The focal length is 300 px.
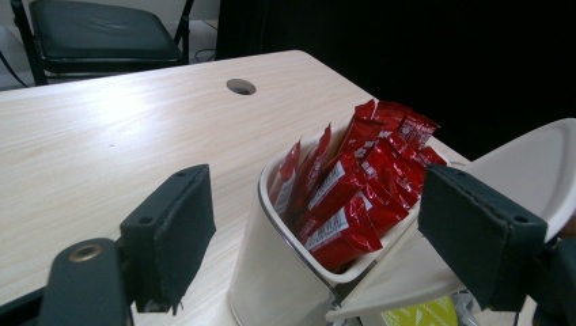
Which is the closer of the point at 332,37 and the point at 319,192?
the point at 319,192

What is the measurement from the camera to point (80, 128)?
0.325 m

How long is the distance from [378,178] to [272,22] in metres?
1.323

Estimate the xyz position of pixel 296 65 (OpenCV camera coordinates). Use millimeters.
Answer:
(18, -201, 608)

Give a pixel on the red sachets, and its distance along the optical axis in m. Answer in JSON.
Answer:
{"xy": [360, 184], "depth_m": 0.151}

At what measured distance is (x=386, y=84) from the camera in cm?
98.3

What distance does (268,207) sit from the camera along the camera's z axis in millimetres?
145

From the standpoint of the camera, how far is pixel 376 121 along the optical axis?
196 mm

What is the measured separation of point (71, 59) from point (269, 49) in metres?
0.802

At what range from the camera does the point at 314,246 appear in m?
0.154

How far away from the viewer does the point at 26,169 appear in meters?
0.272

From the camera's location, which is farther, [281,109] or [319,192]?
[281,109]

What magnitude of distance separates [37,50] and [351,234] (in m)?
1.037

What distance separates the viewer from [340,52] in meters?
1.090

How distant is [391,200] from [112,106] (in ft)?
1.169

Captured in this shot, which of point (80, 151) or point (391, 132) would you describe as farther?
point (80, 151)

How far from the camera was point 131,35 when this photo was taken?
95.7cm

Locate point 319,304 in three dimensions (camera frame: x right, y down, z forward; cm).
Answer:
(1.5, 6.5, 13.5)
